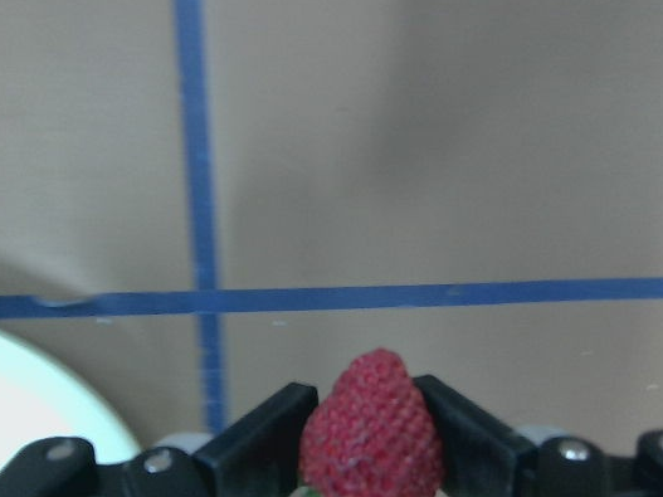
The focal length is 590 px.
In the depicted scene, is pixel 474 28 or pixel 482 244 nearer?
pixel 474 28

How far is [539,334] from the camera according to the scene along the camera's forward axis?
25.4 cm

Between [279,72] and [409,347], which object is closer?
[279,72]

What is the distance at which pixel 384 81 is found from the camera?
21.2cm

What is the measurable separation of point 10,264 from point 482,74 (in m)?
0.187

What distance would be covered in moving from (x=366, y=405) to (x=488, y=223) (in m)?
0.124

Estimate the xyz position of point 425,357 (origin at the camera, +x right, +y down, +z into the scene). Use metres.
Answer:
(0.040, 0.047, 0.250)

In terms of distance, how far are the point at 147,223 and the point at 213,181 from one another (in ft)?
0.095

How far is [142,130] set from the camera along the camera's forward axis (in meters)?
0.206

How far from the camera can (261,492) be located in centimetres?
9.7

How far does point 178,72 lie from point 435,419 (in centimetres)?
14.3

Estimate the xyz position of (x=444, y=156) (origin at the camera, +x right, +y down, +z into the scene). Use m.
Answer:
(0.043, -0.035, 0.224)

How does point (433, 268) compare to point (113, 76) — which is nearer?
point (113, 76)

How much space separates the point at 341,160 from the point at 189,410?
0.396 feet

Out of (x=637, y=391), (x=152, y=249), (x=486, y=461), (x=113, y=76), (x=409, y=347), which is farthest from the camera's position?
(x=637, y=391)

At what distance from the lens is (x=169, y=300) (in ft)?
0.744

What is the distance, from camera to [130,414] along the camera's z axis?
0.239m

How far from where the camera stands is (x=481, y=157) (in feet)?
0.742

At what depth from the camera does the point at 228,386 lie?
9.53 inches

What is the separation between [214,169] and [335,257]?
57mm

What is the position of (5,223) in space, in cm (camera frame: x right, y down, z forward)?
(-11.8, -0.9, 21.0)

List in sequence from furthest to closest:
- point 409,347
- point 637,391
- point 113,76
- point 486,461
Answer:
point 637,391 → point 409,347 → point 113,76 → point 486,461

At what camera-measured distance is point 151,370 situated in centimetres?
23.5
